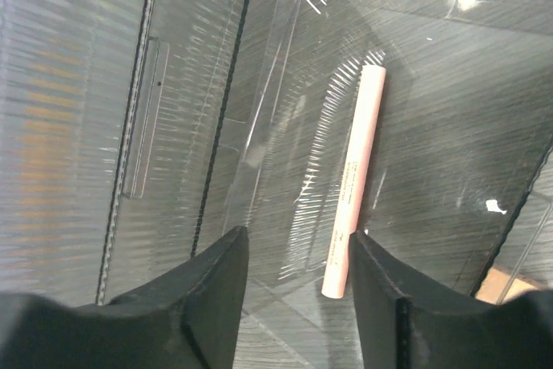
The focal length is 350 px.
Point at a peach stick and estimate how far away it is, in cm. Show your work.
Position in the image: (356, 180)
Opposite edges: (332, 298), (375, 65)
Size in the image = √((375 − 332)² + (298 − 65)²) = 237 px
Real size ≈ 12.9 cm
Depth = focal length × real size ÷ size in the image = 350 × 12.9 ÷ 237 = 19.1 cm
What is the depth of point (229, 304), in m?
0.11
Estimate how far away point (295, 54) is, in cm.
23.2
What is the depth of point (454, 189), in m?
0.18
